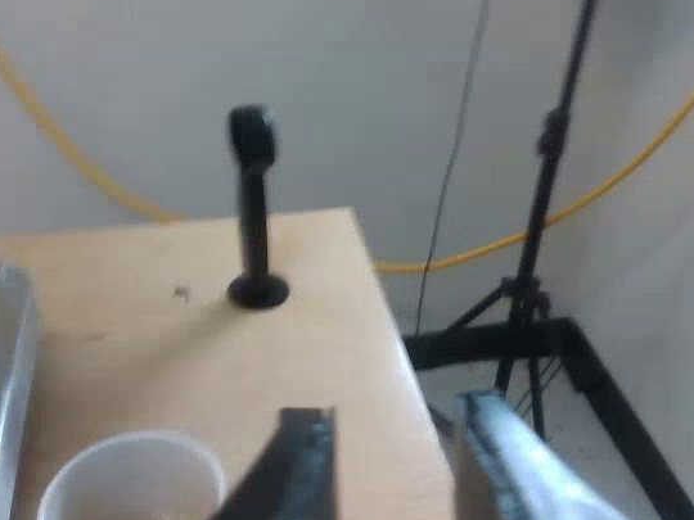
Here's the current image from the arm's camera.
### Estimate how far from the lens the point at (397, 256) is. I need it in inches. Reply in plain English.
The z-distance from the camera to the point at (397, 256) is 54.8 inches.

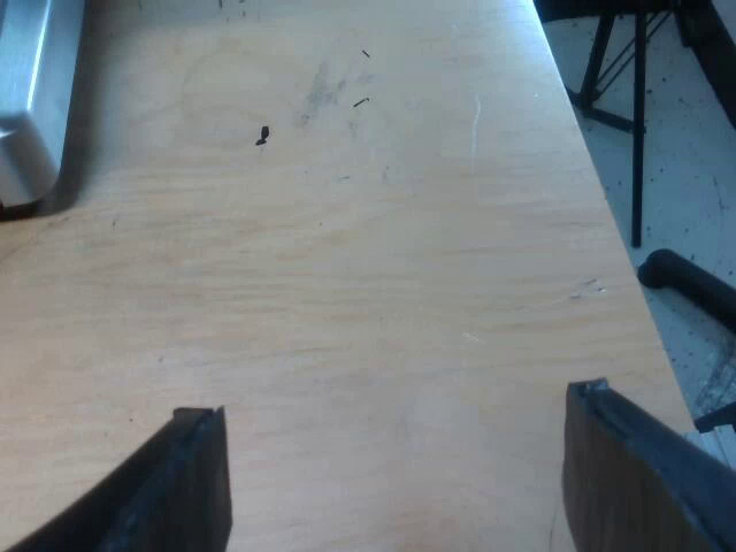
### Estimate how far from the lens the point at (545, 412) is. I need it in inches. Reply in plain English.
The z-distance from the camera to the point at (545, 412) is 11.2 inches.

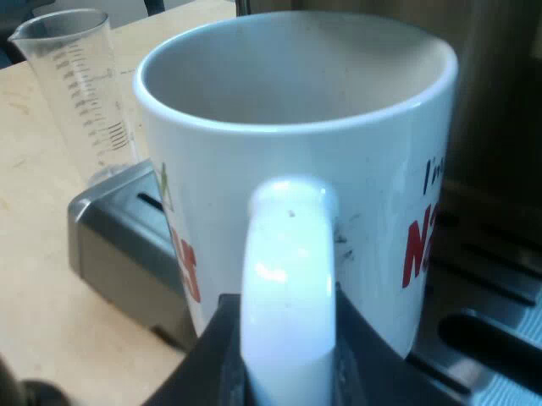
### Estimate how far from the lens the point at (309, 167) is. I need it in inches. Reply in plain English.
The z-distance from the camera to the point at (309, 167) is 4.6 inches.

